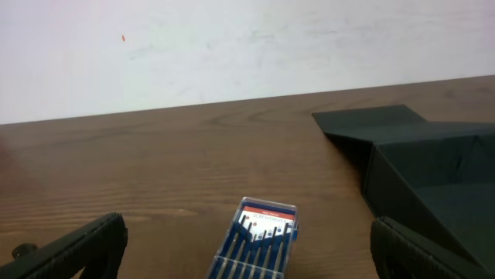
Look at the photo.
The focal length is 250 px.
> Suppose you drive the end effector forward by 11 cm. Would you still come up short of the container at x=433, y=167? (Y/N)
Y.
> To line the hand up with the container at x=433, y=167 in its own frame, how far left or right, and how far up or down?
22.8 cm right, 9.4 cm down.
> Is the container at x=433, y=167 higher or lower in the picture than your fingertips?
Higher.
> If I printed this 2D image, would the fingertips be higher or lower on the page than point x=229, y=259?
Higher.
